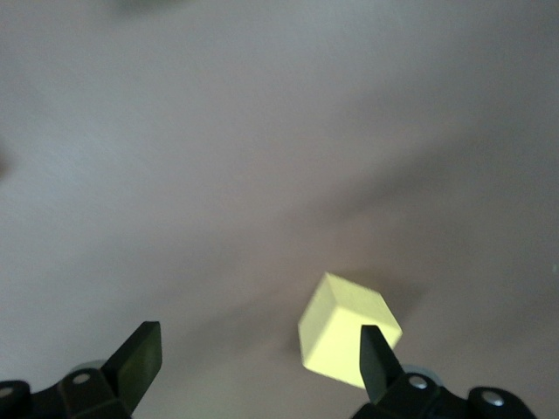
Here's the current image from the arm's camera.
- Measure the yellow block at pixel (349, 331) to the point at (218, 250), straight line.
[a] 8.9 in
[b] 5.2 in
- [b]
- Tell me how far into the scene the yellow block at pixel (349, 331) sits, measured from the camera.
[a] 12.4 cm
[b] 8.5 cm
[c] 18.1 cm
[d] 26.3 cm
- [d]
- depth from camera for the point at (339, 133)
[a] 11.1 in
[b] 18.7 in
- [a]
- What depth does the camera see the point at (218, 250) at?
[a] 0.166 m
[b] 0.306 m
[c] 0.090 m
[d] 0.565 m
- [b]
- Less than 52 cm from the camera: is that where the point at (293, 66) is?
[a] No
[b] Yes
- [b]
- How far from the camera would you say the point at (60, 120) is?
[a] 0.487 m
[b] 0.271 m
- [b]
